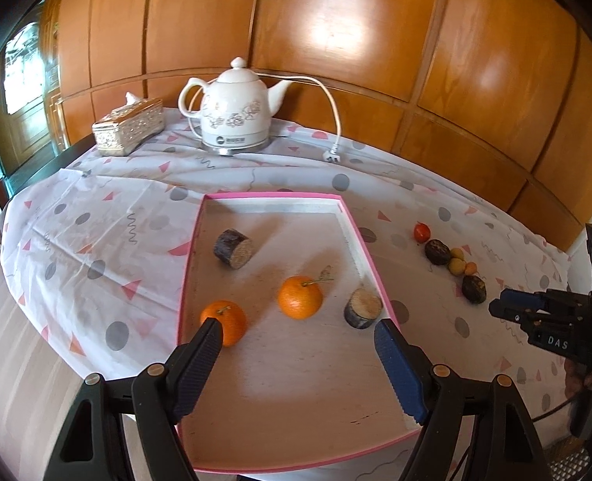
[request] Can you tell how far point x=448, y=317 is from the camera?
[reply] Around 24.8 cm.
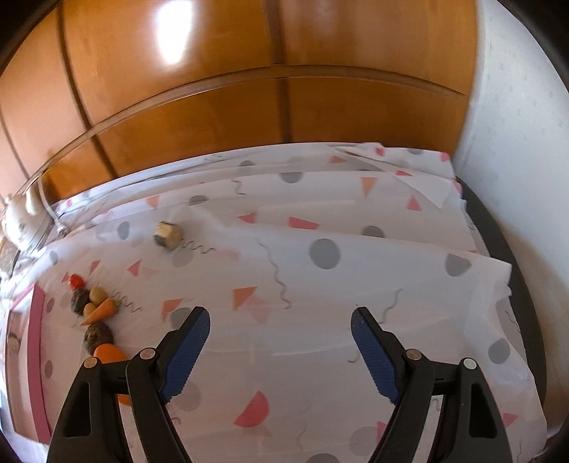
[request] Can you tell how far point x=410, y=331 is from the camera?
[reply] Around 17.3 cm.
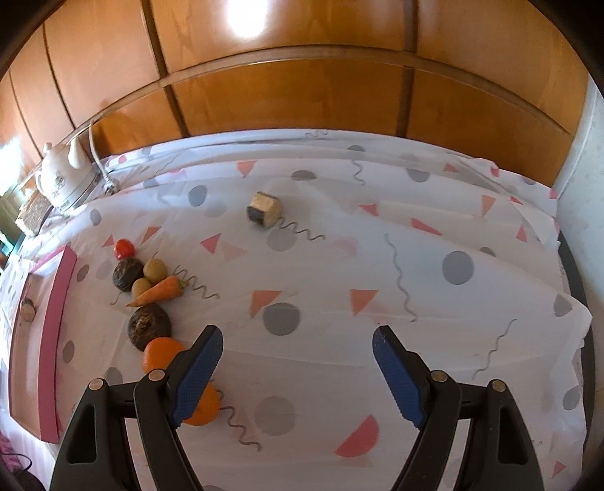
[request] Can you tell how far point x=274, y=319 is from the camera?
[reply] Around 18.9 cm.
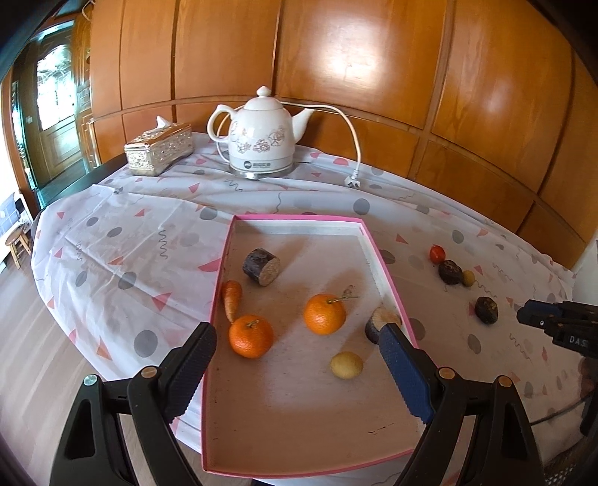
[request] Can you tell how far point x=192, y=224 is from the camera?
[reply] Around 33.9 cm.
